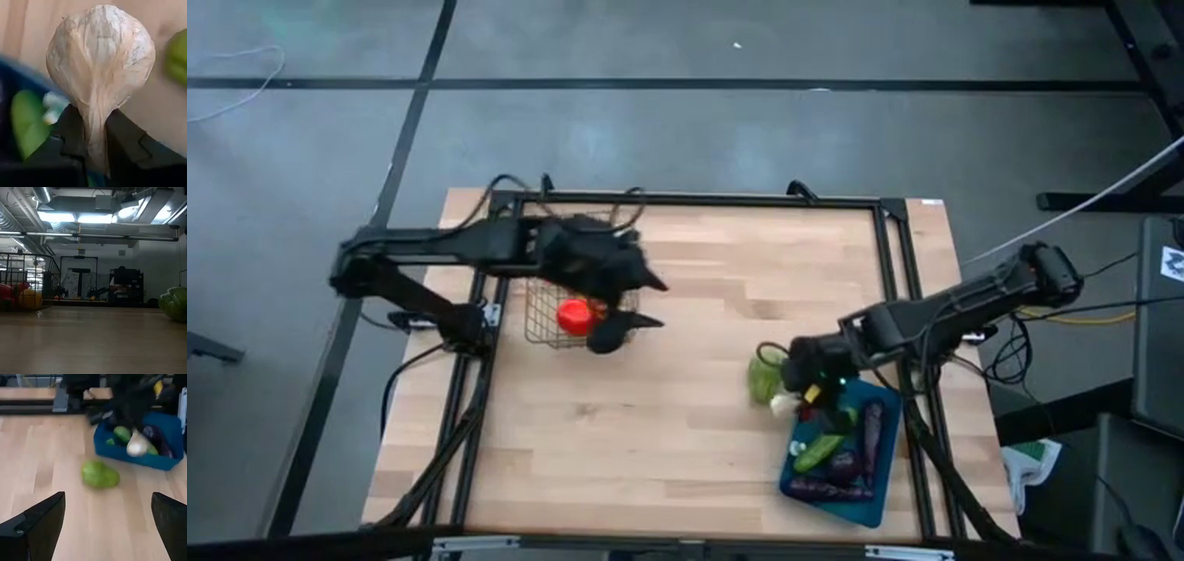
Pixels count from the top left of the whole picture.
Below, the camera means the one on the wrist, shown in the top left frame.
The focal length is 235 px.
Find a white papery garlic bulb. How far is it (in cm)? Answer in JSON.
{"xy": [100, 54], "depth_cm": 9.6}
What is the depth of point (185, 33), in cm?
18.5
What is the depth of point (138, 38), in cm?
9.9
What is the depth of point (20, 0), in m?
0.273
